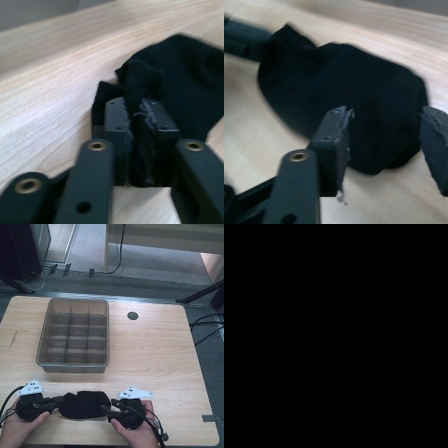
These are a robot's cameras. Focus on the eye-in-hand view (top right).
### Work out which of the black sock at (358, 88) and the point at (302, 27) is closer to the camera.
The black sock at (358, 88), by the look of it.

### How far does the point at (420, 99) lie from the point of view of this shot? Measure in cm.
Its depth is about 13.2cm.

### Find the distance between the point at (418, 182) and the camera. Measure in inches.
It's about 4.9in away.

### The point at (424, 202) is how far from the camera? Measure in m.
0.120m from the camera.

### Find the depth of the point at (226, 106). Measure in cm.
24.7cm from the camera.

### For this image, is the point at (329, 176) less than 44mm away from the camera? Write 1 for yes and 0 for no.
0

